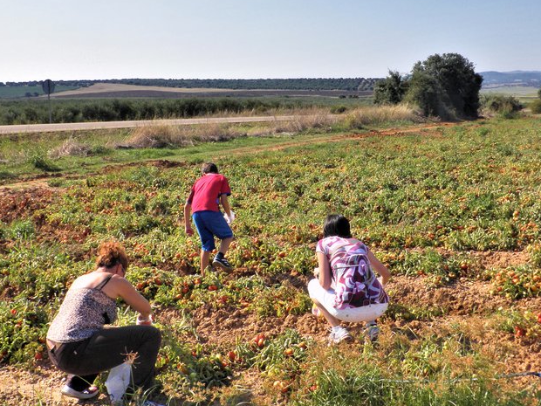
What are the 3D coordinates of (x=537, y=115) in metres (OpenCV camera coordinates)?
(20.65, -6.73, 42.98)

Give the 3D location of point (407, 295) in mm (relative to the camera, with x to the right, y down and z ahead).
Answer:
(1500, 1010, 6019)

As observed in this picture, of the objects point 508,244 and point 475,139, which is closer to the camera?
point 508,244

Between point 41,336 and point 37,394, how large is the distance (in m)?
0.99

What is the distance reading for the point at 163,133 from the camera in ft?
74.3

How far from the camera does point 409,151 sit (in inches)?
670

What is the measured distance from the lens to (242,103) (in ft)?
183

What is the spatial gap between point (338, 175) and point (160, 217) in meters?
4.75

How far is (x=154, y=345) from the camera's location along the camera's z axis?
4.42 m

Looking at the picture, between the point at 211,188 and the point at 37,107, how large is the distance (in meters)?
41.0

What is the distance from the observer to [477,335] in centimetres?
445

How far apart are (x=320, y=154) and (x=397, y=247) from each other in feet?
31.9

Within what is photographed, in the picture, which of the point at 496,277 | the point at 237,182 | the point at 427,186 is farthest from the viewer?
the point at 237,182

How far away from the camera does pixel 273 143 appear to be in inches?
900

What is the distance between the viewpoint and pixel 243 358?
5.01 metres

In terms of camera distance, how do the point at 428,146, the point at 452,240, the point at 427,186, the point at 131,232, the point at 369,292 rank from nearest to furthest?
the point at 369,292 → the point at 452,240 → the point at 131,232 → the point at 427,186 → the point at 428,146

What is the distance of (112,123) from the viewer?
104 feet

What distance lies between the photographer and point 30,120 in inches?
1399

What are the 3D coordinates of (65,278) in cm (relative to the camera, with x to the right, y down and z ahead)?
(-251, 93, 680)

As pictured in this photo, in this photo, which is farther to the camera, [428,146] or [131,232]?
[428,146]

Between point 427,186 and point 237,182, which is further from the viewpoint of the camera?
point 237,182

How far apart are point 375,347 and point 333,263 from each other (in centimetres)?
79

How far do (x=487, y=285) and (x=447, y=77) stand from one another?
42.1 metres
